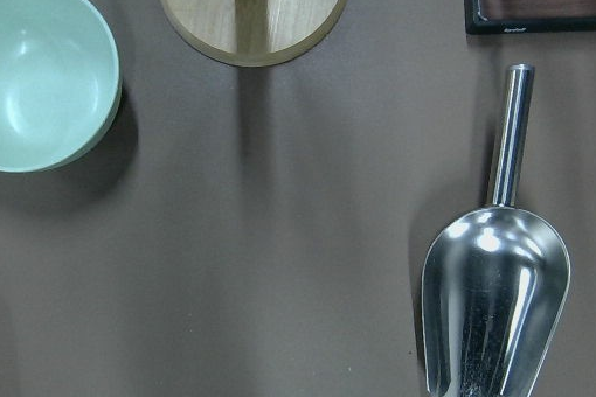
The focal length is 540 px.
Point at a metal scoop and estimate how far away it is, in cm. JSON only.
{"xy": [494, 279], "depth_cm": 36.8}
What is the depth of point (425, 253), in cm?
39.9
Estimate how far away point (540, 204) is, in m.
0.399
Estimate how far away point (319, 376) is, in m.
0.396
